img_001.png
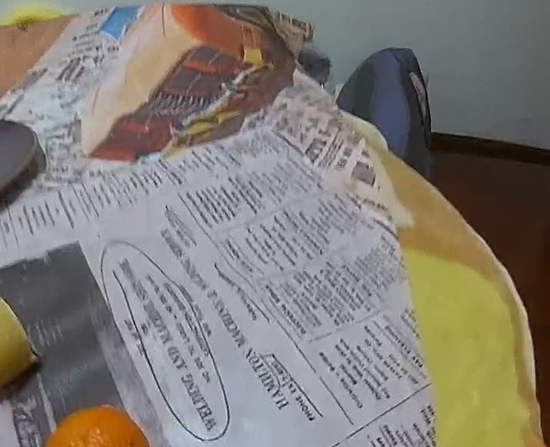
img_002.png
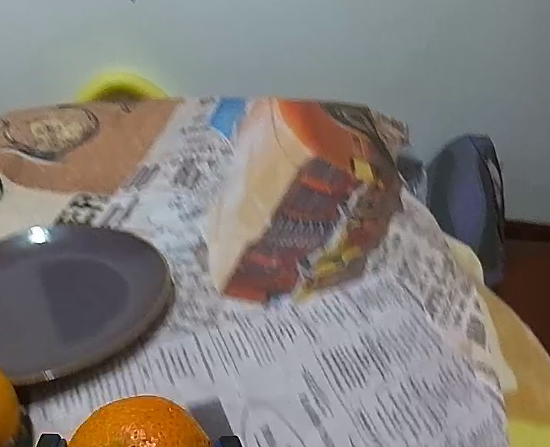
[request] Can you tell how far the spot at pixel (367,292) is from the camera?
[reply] approximately 35 cm
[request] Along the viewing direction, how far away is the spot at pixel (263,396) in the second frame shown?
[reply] approximately 26 cm
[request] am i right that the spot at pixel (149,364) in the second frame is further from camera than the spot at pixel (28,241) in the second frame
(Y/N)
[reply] N
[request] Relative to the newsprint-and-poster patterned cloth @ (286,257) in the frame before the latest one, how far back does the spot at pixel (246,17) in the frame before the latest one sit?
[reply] approximately 34 cm
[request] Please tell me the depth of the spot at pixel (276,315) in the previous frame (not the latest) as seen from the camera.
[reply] approximately 22 cm
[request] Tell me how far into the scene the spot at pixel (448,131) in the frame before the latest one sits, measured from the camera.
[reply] approximately 174 cm
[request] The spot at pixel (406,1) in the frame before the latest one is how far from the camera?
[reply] approximately 141 cm
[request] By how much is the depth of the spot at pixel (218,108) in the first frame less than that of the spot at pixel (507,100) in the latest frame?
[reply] 104 cm
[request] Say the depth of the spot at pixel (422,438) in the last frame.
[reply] approximately 24 cm
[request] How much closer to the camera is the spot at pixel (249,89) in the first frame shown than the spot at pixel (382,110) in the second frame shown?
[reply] 99 cm
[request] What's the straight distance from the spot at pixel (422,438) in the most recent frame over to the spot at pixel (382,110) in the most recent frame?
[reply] approximately 132 cm
